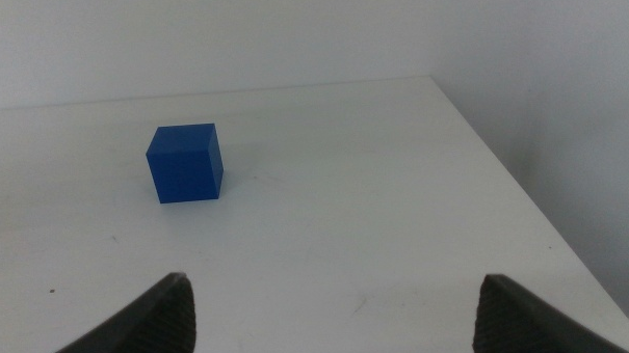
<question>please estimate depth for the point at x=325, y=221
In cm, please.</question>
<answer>38.0 centimetres</answer>
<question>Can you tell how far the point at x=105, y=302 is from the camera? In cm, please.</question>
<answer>31.4 centimetres</answer>
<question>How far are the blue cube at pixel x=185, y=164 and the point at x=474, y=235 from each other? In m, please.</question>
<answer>0.237 metres</answer>
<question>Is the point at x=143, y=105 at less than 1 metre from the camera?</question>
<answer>yes</answer>
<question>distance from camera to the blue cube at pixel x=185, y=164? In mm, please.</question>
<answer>391 millimetres</answer>
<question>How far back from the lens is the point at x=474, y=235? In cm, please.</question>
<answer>35.8 centimetres</answer>
